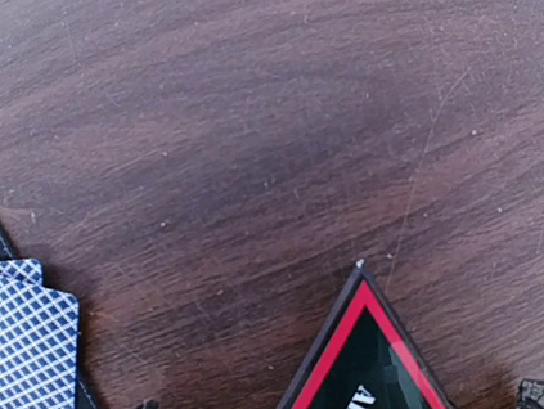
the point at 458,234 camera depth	3.9 inches
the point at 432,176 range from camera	4.1 inches
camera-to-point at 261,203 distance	4.3 inches
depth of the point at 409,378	3.3 inches
